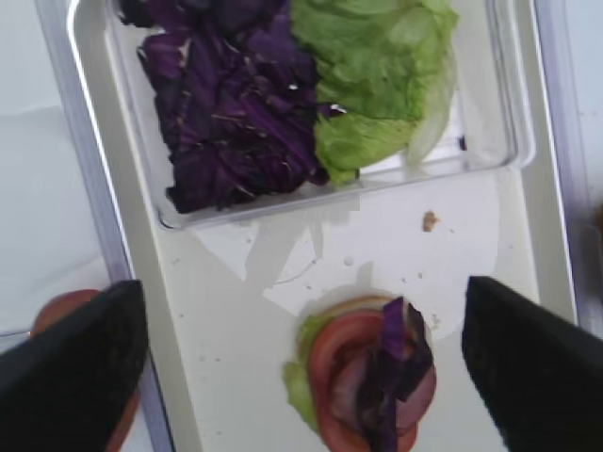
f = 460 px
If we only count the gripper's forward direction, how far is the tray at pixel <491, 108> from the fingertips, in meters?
Around 0.151 meters to go.
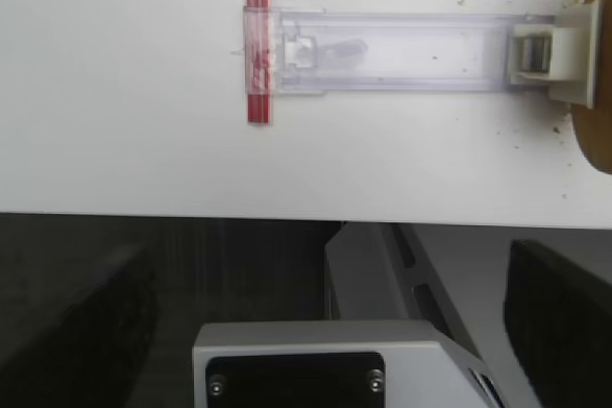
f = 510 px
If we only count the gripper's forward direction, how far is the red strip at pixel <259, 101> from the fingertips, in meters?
Around 0.132 meters to go.
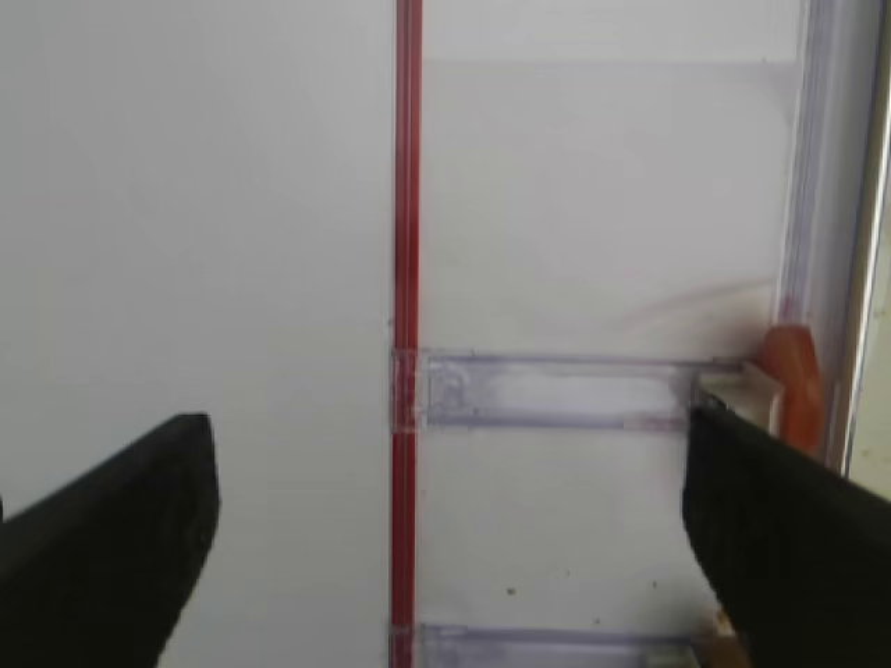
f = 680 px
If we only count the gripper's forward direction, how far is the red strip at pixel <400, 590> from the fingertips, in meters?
Around 0.152 meters to go.
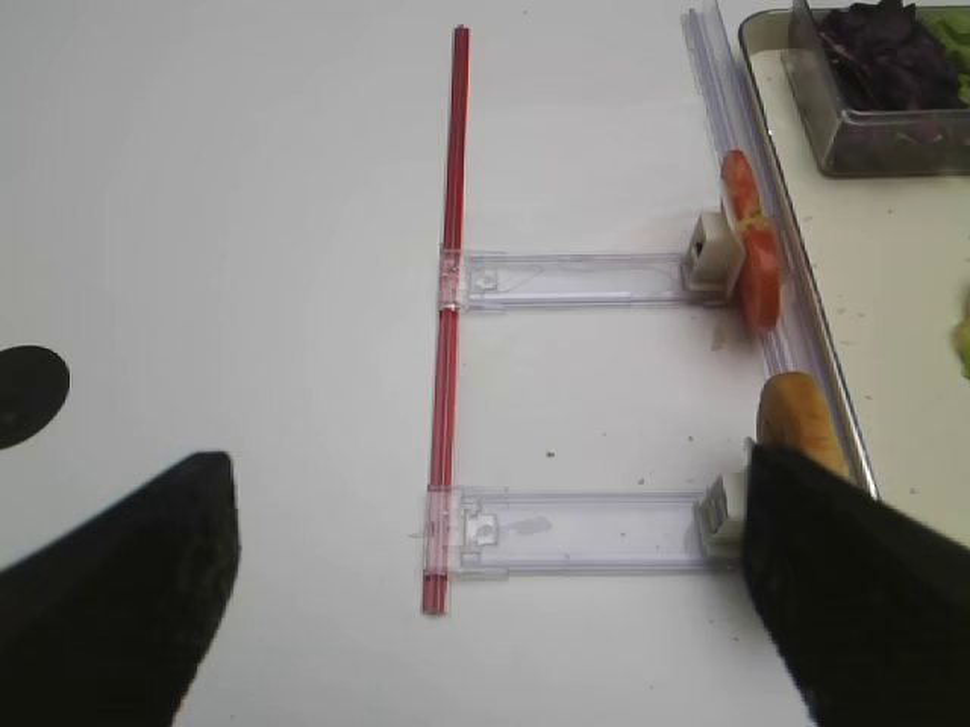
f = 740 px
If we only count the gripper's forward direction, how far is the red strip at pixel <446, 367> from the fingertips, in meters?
Around 0.241 meters to go.
